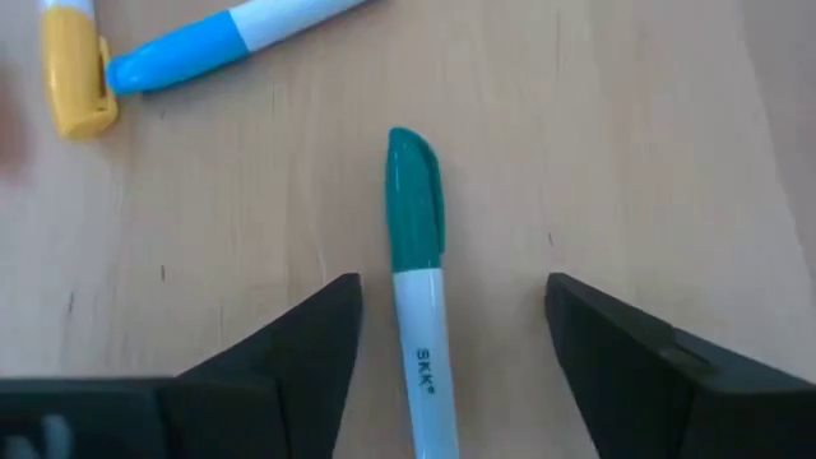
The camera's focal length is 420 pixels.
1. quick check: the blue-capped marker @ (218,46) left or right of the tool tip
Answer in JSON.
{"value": "left"}
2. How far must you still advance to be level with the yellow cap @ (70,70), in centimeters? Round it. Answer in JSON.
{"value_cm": 2}
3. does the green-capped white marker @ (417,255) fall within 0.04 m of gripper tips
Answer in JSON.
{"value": true}
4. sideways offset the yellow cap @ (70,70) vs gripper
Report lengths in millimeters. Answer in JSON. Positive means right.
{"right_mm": -100}
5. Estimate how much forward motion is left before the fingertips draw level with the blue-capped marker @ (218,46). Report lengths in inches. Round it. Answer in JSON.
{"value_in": 1}
